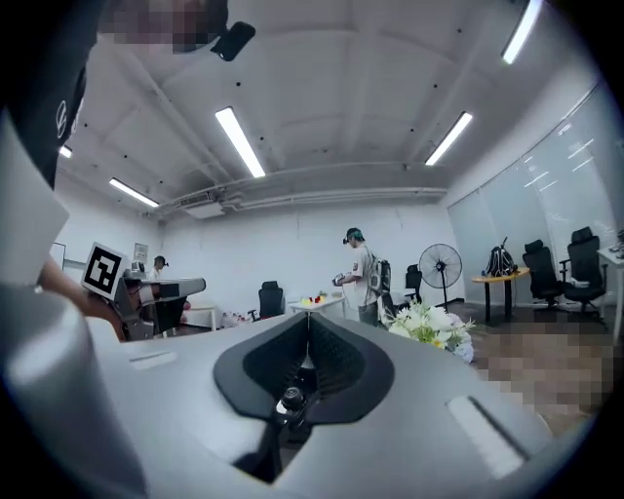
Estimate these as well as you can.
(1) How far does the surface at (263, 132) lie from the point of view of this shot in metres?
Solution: 2.30 m
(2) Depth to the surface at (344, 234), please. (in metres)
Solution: 3.30 m
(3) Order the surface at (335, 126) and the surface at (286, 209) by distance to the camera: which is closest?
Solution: The surface at (335, 126)
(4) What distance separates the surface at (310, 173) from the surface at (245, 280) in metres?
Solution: 3.02 m
